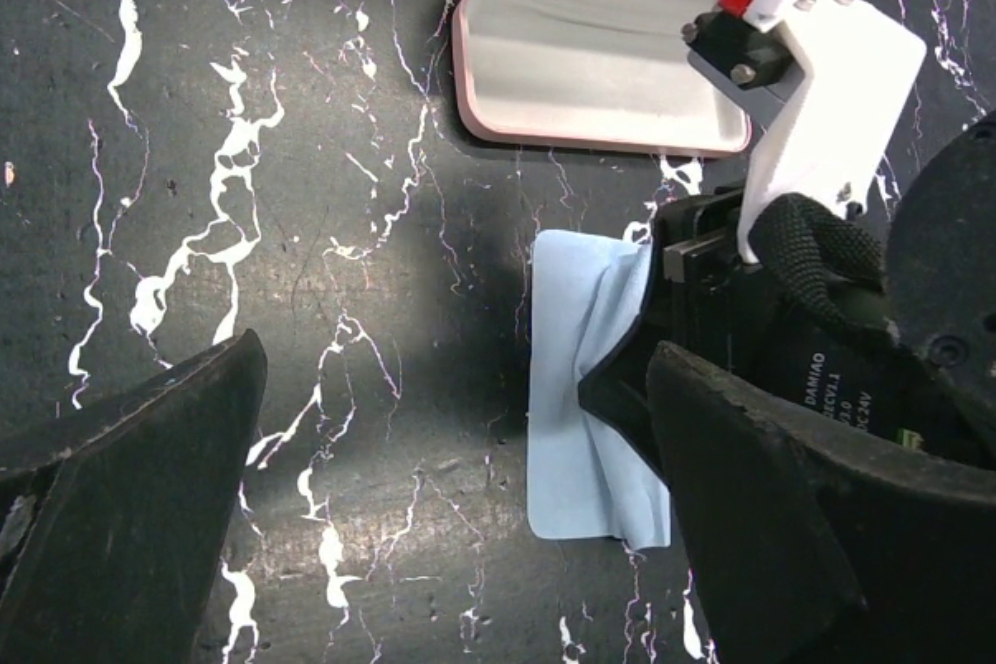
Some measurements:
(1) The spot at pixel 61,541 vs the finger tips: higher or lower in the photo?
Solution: lower
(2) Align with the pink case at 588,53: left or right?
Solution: right
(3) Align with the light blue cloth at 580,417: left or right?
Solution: right
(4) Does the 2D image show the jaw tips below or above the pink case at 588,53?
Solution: below
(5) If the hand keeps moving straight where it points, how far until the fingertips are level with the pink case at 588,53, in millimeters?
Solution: 207
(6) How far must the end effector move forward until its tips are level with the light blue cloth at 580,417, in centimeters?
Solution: 5.5
